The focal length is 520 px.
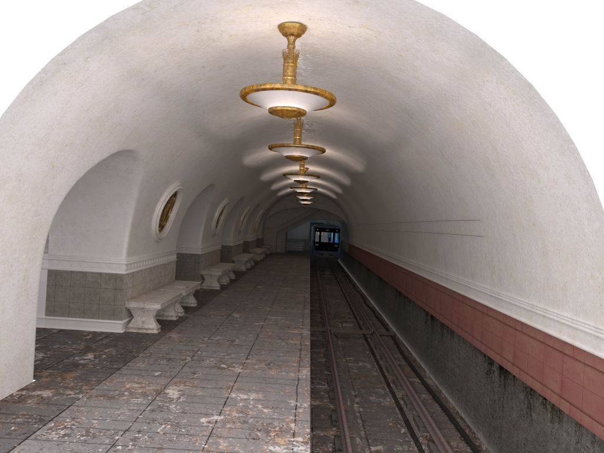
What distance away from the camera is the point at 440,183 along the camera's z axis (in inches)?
336

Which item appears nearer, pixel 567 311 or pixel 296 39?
pixel 567 311

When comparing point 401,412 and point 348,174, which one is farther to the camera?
point 348,174

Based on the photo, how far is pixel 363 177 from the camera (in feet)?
49.5

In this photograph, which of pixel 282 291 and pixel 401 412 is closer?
pixel 401 412

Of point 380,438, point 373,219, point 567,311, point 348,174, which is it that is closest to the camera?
point 567,311

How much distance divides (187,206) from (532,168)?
842 centimetres

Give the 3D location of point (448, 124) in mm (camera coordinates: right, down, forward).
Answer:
(1805, -1253, 6441)

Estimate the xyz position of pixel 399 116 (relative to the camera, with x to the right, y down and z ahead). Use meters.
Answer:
(1.41, -1.60, 7.61)

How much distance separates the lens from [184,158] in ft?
31.3

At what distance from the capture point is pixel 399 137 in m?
8.64

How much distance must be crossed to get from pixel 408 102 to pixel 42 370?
567 centimetres

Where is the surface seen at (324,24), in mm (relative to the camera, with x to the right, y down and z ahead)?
(230, -2049, 5304)

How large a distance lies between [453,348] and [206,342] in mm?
4324

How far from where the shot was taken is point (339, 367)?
10.8 meters

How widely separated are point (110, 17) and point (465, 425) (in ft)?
24.3

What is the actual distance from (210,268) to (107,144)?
376 inches

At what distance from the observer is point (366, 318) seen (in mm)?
16271

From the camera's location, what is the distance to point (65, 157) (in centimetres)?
567

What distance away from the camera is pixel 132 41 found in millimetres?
4861

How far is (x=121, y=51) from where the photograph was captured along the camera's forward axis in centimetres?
492

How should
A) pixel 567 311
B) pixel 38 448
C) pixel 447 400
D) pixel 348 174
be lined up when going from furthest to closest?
pixel 348 174
pixel 447 400
pixel 567 311
pixel 38 448

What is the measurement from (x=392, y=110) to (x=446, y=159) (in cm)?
105
